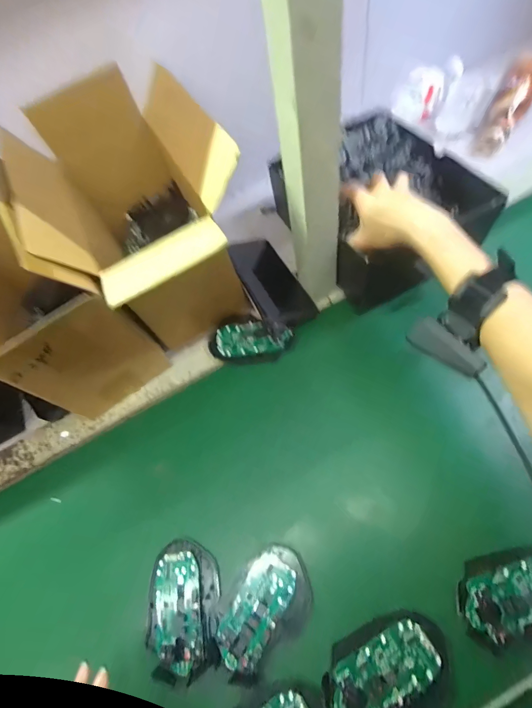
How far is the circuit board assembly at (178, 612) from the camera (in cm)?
35.4
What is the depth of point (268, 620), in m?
0.325
